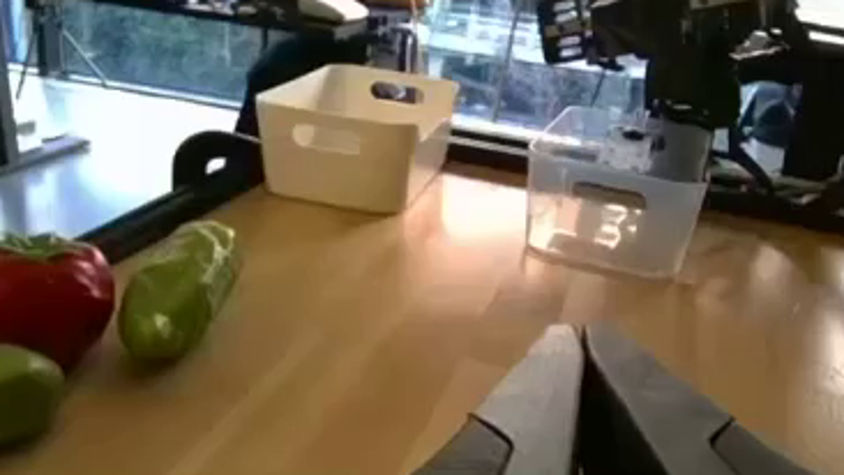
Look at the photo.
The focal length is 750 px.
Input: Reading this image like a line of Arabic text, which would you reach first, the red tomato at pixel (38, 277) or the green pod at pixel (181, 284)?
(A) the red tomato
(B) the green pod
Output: B
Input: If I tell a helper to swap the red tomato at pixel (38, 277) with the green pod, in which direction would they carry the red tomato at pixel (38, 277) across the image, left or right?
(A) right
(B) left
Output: A
